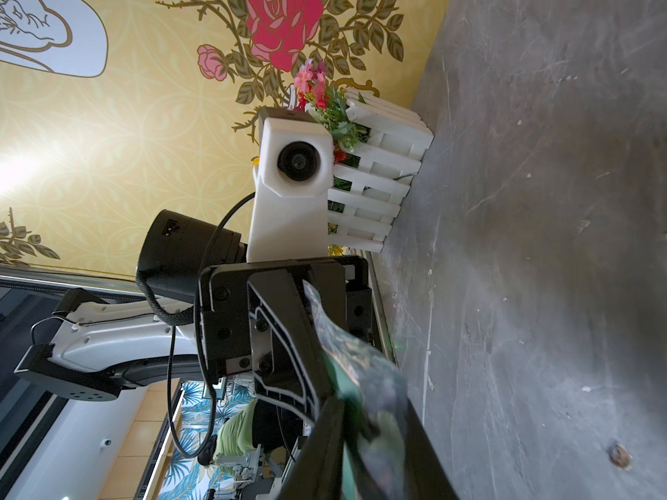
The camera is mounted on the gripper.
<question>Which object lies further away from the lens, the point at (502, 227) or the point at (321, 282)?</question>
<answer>That would be the point at (502, 227).</answer>
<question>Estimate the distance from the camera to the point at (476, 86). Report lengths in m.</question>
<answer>The point at (476, 86) sits about 0.292 meters away.</answer>
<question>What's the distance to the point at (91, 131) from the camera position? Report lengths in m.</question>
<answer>It's roughly 0.543 meters from the lens.</answer>
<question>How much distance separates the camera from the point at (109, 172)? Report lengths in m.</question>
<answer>It's about 0.584 meters away.</answer>
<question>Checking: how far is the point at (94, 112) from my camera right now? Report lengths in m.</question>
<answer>It's roughly 0.526 meters from the lens.</answer>
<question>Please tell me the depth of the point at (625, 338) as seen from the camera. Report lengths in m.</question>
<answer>The depth is 0.127 meters.</answer>
